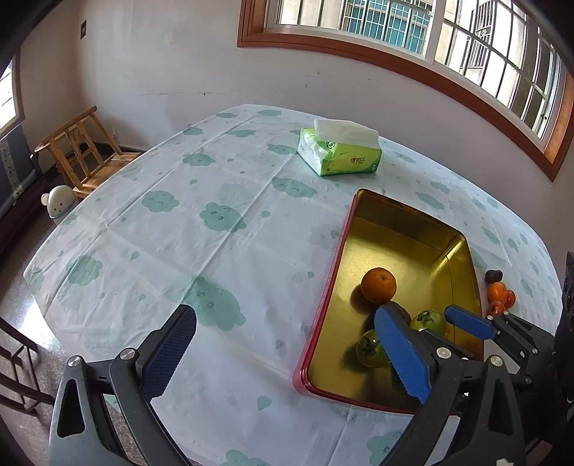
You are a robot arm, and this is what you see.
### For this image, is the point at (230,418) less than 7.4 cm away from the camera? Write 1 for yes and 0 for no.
0

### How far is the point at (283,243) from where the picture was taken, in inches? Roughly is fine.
10 in.

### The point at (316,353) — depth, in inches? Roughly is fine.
7 in.

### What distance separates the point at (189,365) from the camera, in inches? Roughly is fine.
6 in.

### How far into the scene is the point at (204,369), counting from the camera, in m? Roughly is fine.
0.16 m.

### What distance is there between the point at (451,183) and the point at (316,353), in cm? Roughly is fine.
56 cm.

